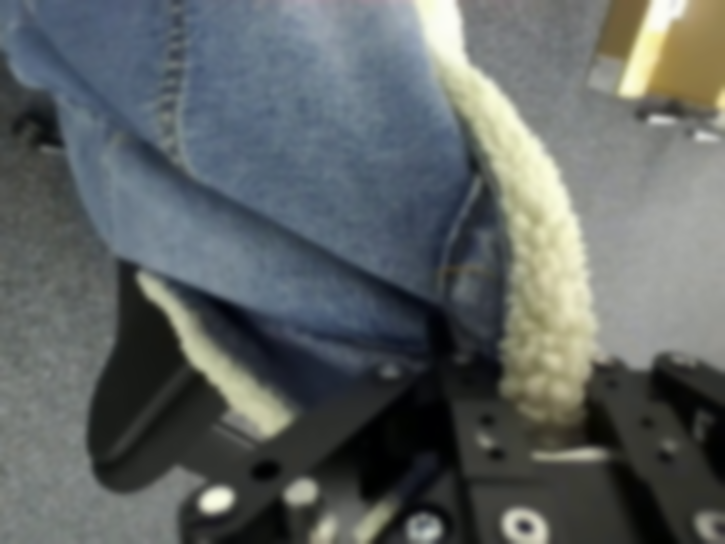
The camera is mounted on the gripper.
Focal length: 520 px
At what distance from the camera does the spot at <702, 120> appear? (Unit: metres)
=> 2.22
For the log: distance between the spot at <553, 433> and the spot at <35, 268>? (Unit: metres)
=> 1.37
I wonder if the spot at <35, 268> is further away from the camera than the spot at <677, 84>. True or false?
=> false
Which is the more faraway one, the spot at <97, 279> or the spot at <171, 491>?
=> spot at <171, 491>
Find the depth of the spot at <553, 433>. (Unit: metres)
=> 0.11
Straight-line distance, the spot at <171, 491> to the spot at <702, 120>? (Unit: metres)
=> 2.61
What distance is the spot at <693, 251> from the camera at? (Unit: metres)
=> 2.99
